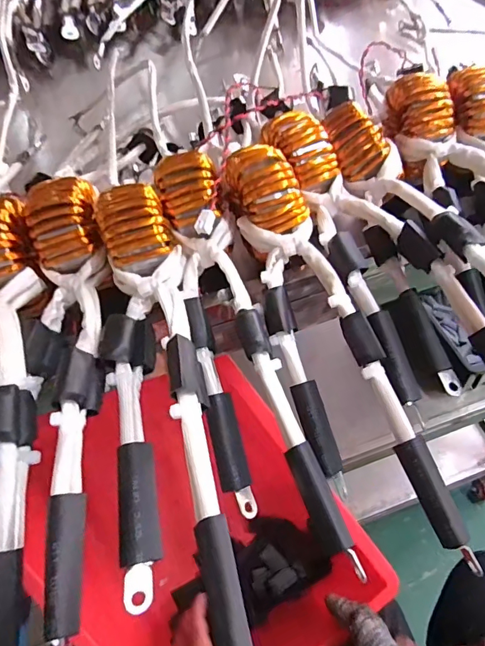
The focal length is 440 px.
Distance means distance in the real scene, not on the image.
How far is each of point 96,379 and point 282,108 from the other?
26.9 cm

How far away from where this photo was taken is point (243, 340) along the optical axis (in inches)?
10.31

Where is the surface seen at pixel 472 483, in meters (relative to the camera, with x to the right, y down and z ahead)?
(0.568, 0.396, 1.010)

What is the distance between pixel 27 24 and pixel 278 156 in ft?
1.901

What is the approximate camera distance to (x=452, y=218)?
257 mm

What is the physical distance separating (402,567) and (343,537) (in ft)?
3.059

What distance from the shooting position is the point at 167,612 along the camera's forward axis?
570mm

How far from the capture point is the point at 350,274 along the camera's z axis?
283 millimetres

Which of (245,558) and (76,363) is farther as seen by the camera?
(245,558)

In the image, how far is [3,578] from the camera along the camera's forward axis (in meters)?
0.215

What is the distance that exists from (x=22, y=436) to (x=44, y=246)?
13.2 cm

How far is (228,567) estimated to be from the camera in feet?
0.604

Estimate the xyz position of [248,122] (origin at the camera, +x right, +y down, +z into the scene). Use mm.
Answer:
(7, -163, 369)

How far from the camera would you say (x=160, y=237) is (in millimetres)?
291

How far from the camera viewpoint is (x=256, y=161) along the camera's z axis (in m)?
0.302

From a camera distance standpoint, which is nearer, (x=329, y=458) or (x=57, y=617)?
(x=57, y=617)

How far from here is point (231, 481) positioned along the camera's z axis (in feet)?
0.859

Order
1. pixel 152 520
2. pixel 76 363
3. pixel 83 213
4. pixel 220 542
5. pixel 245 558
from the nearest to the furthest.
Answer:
pixel 220 542
pixel 152 520
pixel 76 363
pixel 83 213
pixel 245 558

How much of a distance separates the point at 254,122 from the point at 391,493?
85.6 centimetres

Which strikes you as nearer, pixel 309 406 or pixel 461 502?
pixel 309 406

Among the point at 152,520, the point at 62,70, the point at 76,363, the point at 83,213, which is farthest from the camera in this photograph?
the point at 62,70

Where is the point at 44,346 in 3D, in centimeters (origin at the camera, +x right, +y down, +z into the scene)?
(-12.3, 1.6, 29.6)

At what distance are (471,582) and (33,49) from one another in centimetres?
94.4
